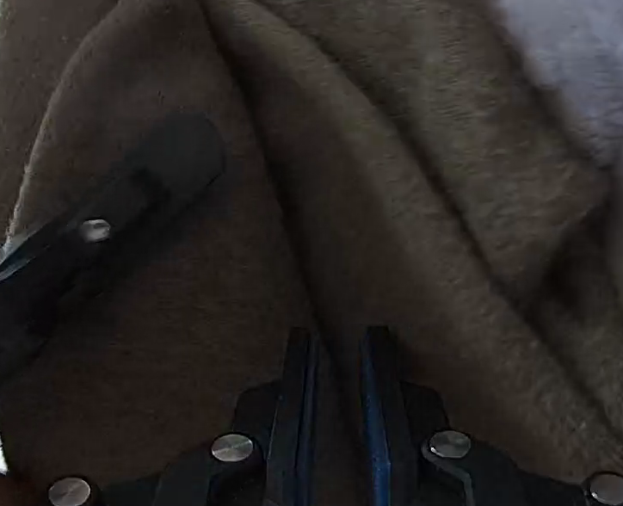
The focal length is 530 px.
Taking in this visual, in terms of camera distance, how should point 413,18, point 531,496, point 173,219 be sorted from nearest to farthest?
point 531,496
point 413,18
point 173,219

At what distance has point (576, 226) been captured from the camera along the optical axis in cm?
8.2

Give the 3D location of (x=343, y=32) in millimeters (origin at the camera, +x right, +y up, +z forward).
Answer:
(7, 49, 112)

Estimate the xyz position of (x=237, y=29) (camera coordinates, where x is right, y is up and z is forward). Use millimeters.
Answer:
(-20, 58, 128)

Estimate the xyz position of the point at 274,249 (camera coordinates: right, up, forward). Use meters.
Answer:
(-0.009, 0.001, 0.129)

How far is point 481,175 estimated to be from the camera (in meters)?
0.09

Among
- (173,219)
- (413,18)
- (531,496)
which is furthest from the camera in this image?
(173,219)

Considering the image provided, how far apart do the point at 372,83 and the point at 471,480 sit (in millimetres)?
81

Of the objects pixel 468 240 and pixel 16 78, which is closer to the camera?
pixel 468 240

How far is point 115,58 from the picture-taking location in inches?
4.77

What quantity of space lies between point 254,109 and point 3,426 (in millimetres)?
99

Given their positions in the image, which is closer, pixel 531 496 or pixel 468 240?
pixel 531 496

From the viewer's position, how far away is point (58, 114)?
0.12m

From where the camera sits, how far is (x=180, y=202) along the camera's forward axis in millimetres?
117

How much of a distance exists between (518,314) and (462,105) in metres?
0.04

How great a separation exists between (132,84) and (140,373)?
0.07 m

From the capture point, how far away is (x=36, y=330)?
0.09 meters

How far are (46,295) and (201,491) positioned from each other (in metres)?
0.05

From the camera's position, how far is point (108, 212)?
10.5 cm

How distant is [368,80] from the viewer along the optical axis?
110mm

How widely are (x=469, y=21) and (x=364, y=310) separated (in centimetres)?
6.7

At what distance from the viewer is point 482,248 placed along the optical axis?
0.311ft

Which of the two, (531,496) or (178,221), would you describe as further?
(178,221)
